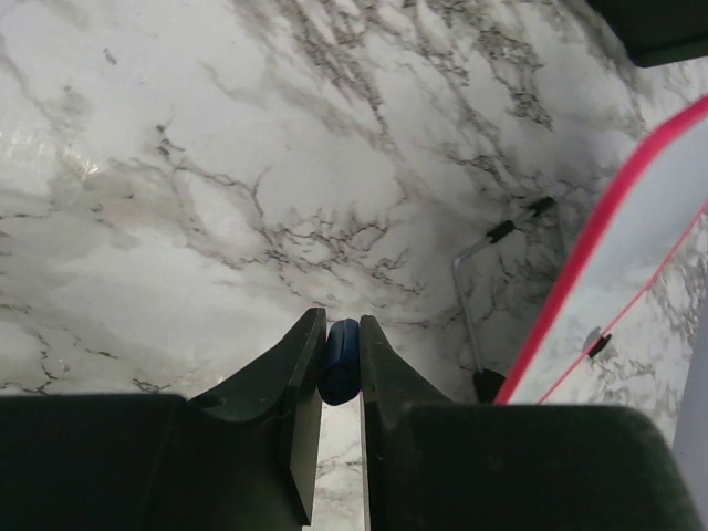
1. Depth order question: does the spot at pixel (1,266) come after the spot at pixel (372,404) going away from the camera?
yes
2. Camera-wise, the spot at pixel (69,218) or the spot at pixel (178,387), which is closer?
the spot at pixel (69,218)
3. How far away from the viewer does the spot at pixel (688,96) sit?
59 cm
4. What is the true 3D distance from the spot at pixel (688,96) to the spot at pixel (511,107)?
42 cm
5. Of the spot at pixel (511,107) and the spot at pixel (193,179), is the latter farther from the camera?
no
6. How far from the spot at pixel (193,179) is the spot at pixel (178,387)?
10 cm
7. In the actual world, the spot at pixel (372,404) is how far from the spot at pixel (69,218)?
17 cm
